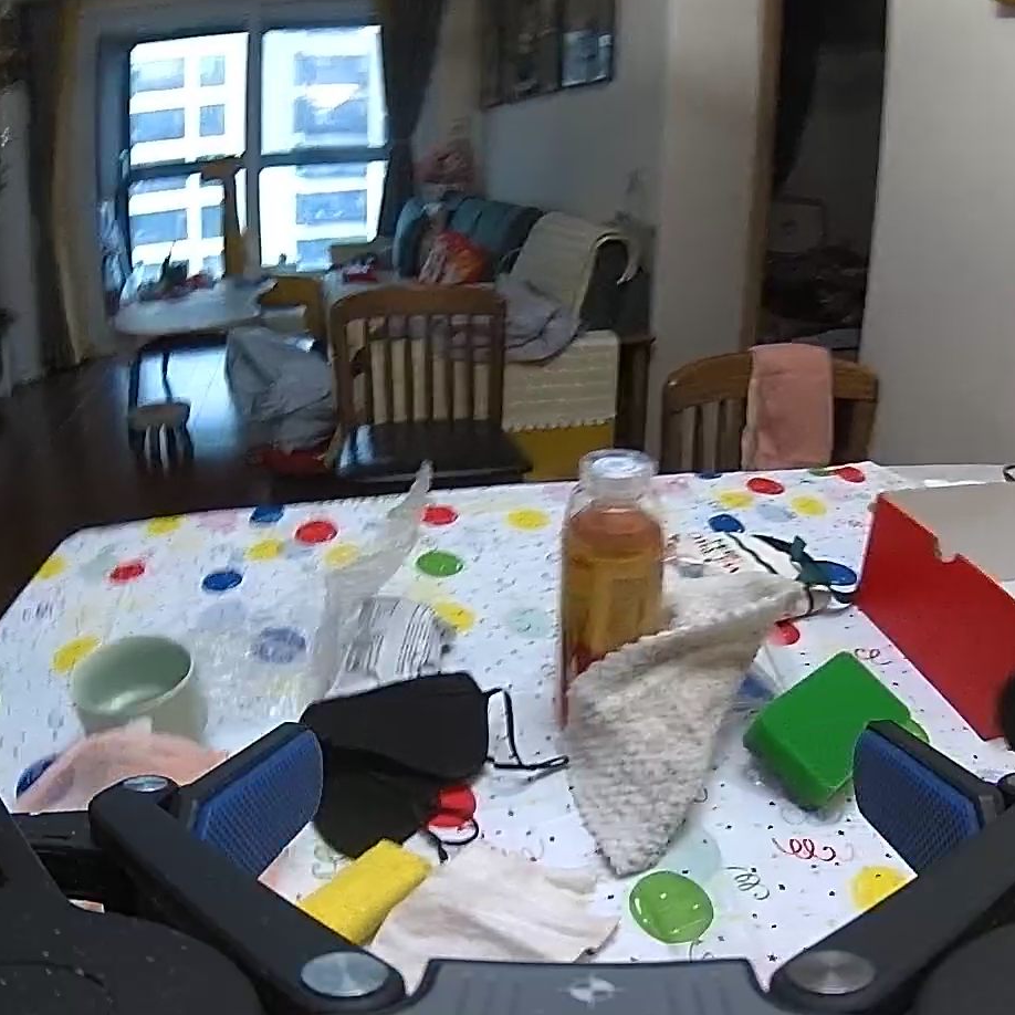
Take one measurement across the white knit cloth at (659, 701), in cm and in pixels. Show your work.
Physical span: about 8.4 cm
Edges: (594, 664), (716, 734)
Span in pixels = sqrt((716 - 594)^2 + (734 - 664)^2) = 141 px
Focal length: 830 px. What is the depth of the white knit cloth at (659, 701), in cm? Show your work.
Distance = focal length * physical span / span in pixels = 830 * 8.4 / 141 = 49.4 cm
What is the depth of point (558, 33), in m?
2.792
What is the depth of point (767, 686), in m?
0.581
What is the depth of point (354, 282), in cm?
396.1
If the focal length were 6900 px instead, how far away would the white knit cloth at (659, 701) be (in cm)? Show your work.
Distance = focal length * physical span / span in pixels = 6900 * 8.4 / 141 = 411.1 cm
